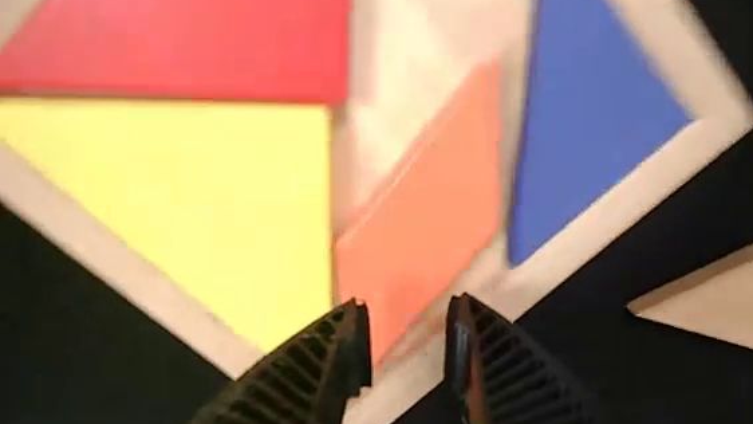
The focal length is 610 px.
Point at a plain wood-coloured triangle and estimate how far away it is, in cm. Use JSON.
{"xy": [737, 309], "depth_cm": 14.6}
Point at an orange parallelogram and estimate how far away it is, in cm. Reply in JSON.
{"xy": [429, 214], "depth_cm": 13.7}
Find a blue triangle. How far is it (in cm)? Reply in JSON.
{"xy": [590, 102], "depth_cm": 13.0}
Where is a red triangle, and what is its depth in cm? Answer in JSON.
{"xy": [198, 14], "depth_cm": 11.9}
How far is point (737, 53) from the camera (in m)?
0.13
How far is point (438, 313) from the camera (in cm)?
14.7
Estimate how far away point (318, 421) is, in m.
0.10
